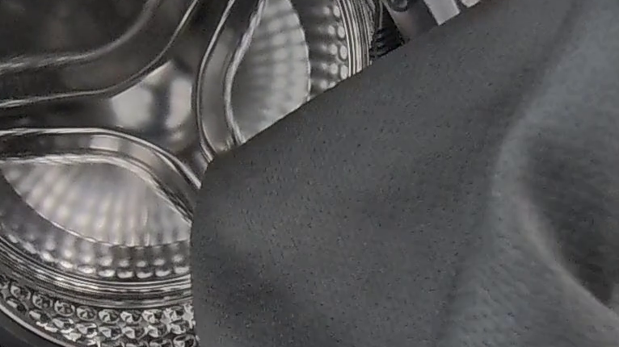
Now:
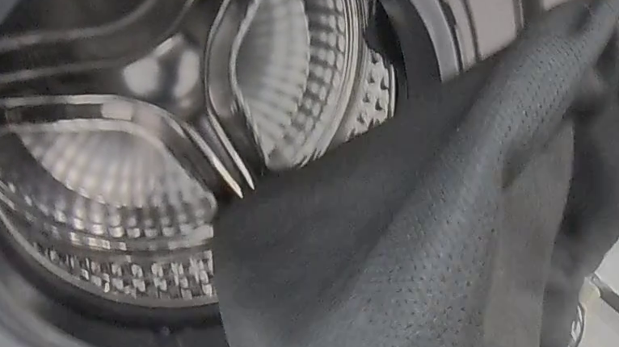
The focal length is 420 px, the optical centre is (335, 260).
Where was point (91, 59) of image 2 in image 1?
[80, 88]
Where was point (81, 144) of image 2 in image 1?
[70, 179]
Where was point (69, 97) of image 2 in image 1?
[57, 128]
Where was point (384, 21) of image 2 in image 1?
[391, 34]
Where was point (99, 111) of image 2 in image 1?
[88, 144]
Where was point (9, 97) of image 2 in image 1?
out of view
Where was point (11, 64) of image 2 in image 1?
out of view
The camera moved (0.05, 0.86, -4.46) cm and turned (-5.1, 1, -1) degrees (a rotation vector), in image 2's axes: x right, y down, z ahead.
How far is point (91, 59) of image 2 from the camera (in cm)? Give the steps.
Match in image 1: (80, 88)
Lens distortion: too large to triangulate
Depth by eye: about 38.9 cm
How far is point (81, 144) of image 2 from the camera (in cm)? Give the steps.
Match in image 1: (70, 179)
Lens distortion: too large to triangulate
Depth by eye: about 43.7 cm
